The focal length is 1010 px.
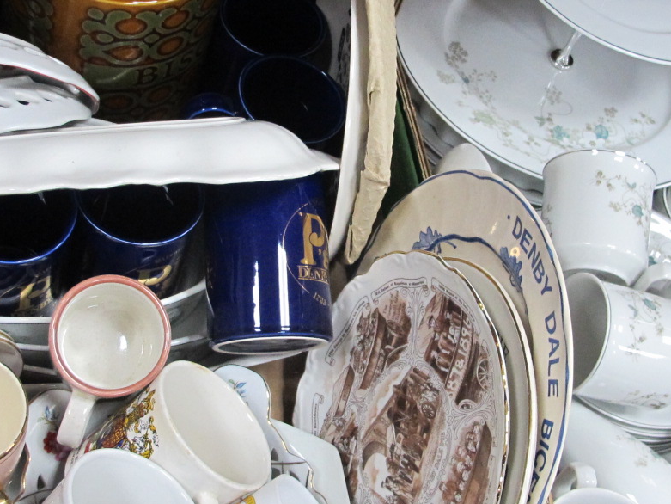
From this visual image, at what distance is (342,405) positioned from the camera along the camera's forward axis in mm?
832

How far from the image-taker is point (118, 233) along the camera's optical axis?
796mm

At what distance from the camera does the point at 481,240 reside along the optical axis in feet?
2.42

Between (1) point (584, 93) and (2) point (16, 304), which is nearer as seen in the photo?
(2) point (16, 304)

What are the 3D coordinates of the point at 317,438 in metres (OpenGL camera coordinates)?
(-0.01, -0.15, -0.82)

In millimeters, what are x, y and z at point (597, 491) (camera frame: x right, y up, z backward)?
(205, -187, -791)

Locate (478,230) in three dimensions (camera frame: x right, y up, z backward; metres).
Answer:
(0.10, 0.02, -0.74)

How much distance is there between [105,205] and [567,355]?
1.26 ft

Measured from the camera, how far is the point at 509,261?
2.31 feet

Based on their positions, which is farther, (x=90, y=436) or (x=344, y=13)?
(x=344, y=13)

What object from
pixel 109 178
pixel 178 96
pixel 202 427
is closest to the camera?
pixel 109 178

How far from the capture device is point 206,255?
0.77m

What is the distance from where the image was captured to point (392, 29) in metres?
0.71

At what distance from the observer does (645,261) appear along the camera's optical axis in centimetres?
85

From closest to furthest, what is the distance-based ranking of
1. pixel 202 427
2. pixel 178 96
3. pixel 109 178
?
pixel 109 178, pixel 202 427, pixel 178 96

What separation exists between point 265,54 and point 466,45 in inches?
9.1

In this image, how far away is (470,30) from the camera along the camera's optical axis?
99cm

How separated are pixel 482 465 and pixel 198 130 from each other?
292 millimetres

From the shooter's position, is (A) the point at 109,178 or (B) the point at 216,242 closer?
(A) the point at 109,178

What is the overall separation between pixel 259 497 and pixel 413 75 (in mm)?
421

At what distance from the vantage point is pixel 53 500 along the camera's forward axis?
61 centimetres

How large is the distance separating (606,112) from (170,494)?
569 mm

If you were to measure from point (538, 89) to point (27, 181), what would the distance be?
0.54 meters
